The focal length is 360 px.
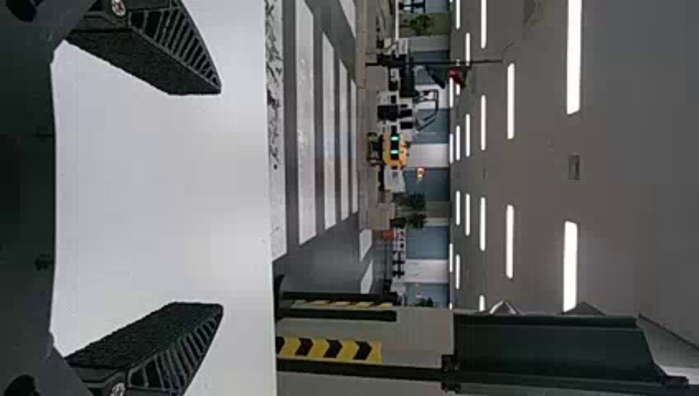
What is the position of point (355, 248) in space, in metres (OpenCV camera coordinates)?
(0.003, 0.897, 6.208)

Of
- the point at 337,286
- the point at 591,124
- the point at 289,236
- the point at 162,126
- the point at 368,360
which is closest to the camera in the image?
the point at 162,126

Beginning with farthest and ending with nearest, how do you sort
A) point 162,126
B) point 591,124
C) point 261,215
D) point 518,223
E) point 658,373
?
1. point 518,223
2. point 591,124
3. point 658,373
4. point 261,215
5. point 162,126

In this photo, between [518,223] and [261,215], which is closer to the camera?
[261,215]

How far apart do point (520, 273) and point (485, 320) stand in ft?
15.223

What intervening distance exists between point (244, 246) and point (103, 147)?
272 millimetres

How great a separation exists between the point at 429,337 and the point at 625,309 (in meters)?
1.754

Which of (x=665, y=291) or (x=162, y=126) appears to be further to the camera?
(x=665, y=291)

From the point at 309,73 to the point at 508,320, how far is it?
2.832 meters

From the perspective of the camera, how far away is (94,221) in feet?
0.919

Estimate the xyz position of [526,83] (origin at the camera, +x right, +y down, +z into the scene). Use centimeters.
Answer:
(257.6, -170.0, 534.6)

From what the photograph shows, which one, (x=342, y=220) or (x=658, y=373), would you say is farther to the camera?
(x=342, y=220)

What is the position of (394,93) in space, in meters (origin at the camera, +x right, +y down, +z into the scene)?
(0.998, -2.595, 8.998)

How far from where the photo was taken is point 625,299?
9.361 feet

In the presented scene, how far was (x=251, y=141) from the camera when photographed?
21.94 inches

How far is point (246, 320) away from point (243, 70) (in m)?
0.374

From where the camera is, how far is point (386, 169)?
903.5 centimetres

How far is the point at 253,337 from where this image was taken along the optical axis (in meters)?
0.555

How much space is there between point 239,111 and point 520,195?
582.5cm

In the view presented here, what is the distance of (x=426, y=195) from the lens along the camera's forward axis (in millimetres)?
11779

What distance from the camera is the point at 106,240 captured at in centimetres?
29.0

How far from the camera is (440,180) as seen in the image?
11.400 metres

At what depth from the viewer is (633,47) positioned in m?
2.778
